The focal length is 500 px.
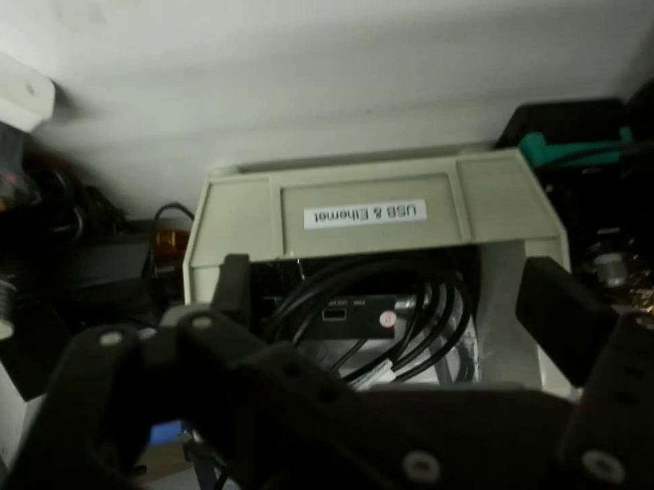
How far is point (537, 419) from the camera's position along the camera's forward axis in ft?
0.29

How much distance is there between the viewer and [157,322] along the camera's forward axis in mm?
459

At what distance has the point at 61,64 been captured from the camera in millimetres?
245

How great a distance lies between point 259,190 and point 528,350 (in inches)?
7.54

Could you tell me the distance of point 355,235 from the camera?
27.3 cm

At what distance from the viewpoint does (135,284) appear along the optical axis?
0.37m

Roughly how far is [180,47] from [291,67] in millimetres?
59

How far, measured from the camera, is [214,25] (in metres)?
0.24

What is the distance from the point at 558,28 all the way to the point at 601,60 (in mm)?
46

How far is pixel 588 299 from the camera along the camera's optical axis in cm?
13.4

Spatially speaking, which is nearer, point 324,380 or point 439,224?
point 324,380

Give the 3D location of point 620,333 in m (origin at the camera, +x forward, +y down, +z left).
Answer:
(0.113, 0.019, -0.064)

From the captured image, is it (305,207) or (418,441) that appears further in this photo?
(305,207)

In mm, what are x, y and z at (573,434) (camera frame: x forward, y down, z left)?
(75, 28, -36)

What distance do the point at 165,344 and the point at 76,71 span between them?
0.20 metres

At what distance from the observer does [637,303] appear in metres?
0.32

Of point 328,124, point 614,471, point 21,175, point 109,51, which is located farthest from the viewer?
point 328,124
